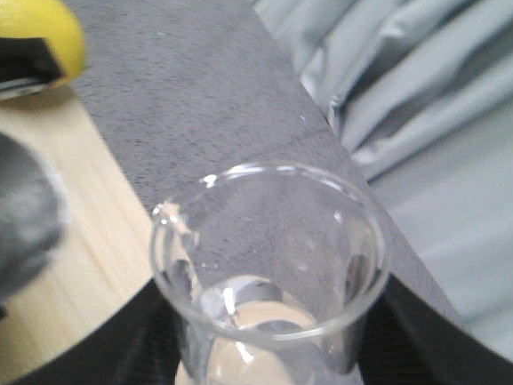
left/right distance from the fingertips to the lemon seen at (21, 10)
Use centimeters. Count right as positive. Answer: -13.2
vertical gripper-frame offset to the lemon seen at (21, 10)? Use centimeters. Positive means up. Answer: +6.9
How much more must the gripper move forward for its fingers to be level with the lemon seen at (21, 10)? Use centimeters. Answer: 15.2
